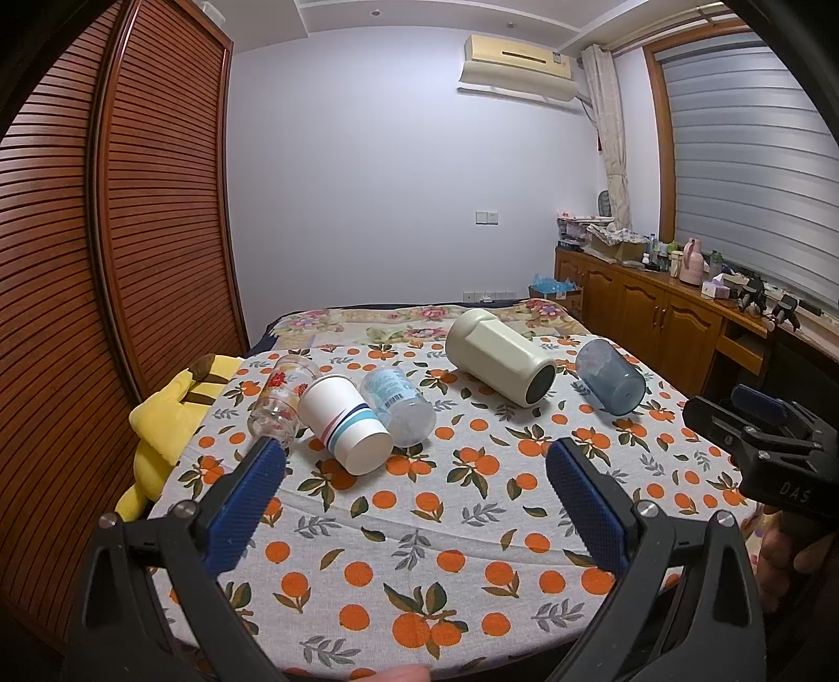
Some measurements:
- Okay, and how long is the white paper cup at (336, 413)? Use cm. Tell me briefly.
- Around 10.4 cm long.
